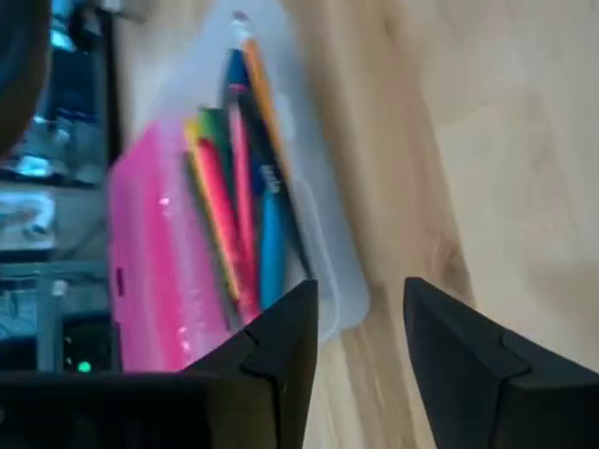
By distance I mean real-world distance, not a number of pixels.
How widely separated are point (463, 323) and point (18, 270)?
128.40 inches

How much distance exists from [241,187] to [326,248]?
10.0cm

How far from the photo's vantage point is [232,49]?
0.911 feet

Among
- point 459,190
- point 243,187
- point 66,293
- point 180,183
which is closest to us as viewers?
point 459,190

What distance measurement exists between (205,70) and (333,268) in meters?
0.195

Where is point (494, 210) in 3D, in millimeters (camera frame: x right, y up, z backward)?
(76, 6, -153)

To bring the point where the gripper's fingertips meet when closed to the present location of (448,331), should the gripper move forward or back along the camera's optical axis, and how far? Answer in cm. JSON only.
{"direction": "back", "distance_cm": 3.5}

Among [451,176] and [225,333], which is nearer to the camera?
[451,176]

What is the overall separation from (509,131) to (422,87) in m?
0.048

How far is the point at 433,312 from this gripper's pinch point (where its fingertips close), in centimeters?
2.9

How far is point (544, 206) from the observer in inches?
5.48

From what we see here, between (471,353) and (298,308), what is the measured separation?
35 millimetres

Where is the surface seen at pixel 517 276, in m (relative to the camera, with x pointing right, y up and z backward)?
(0.081, -0.019, -0.145)

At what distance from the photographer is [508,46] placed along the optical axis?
0.498ft

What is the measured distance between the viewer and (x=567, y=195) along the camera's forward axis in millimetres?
134

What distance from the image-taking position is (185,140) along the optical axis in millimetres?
312

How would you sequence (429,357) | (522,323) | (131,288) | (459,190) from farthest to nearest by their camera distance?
(131,288) → (459,190) → (522,323) → (429,357)

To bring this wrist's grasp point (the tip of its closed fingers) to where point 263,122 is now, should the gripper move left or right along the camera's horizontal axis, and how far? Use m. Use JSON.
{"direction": "left", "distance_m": 0.038}

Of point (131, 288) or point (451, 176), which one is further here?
point (131, 288)

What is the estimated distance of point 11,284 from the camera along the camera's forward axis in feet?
8.814

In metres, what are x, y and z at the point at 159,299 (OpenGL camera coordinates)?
(-0.131, -0.071, -0.385)

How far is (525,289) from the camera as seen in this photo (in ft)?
0.469

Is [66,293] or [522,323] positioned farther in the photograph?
[66,293]

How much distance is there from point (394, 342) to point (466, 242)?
5.9 cm

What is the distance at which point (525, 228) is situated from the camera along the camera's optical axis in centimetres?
14.4

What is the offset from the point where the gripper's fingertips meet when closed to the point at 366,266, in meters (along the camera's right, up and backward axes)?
(0.016, -0.001, -0.094)

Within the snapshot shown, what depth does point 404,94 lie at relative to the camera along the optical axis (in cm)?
18.9
